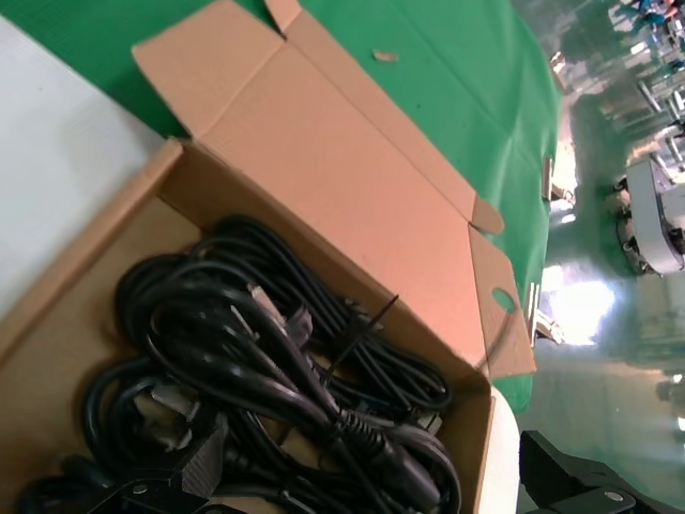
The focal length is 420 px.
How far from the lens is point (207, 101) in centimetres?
21.4

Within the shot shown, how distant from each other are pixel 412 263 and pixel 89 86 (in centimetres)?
21.3

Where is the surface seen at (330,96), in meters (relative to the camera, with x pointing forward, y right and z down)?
(0.324, -0.011, -0.126)

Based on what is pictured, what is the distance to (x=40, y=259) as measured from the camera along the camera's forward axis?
18.6 cm

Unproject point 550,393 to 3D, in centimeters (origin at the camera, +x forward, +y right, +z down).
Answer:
(194.5, 96.1, 62.6)

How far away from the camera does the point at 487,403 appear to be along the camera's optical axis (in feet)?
0.906

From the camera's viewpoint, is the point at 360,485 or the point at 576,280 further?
the point at 576,280

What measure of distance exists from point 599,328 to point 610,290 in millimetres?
383

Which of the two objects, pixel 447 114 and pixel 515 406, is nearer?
pixel 515 406

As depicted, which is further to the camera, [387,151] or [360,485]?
[387,151]

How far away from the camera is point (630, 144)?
3883 millimetres

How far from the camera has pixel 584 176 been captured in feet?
9.679

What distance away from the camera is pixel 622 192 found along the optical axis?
316.8cm

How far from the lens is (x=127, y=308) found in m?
0.185

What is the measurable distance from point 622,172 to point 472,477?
4044mm

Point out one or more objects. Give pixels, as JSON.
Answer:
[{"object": "cables", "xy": [278, 364]}]

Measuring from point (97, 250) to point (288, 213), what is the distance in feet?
0.290

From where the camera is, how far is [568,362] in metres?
2.123
